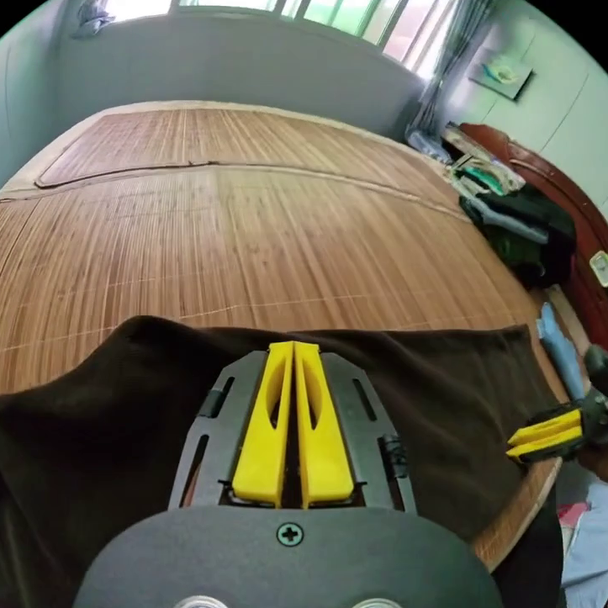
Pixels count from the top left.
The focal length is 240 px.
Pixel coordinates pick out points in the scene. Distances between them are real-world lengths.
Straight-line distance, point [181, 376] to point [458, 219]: 975 millimetres.
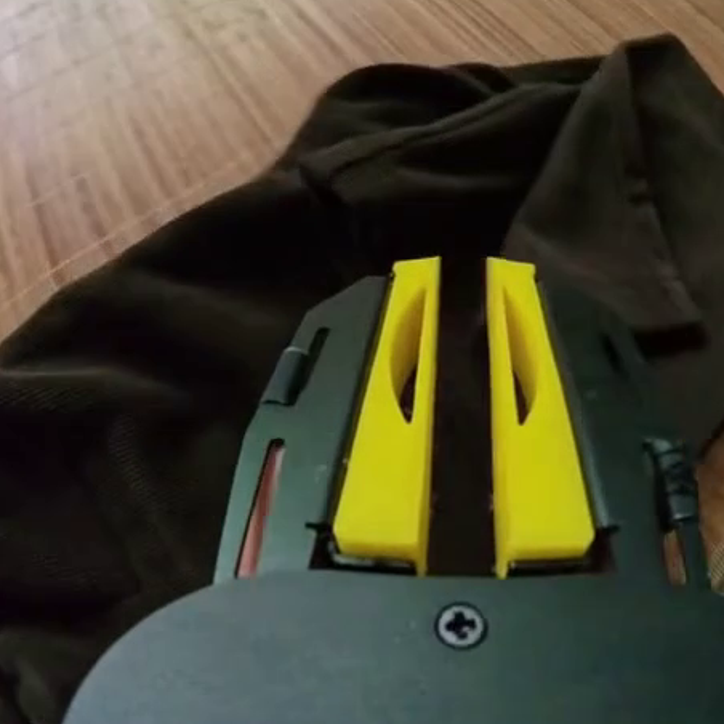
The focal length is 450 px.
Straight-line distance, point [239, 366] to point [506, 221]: 163 millimetres.
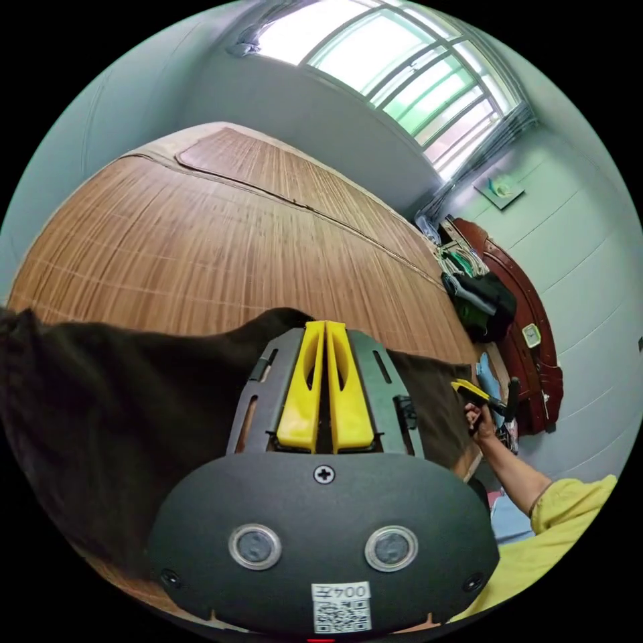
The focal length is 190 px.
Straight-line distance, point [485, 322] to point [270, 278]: 1282 millimetres.
